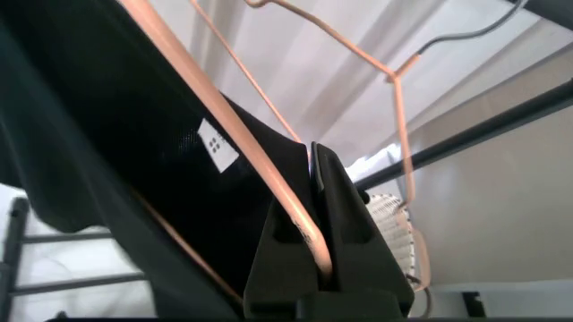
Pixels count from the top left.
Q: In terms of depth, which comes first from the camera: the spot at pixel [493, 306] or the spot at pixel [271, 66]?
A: spot at pixel [271, 66]
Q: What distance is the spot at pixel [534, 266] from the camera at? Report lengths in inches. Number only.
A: 41.0
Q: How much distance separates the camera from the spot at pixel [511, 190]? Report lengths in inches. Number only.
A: 43.6
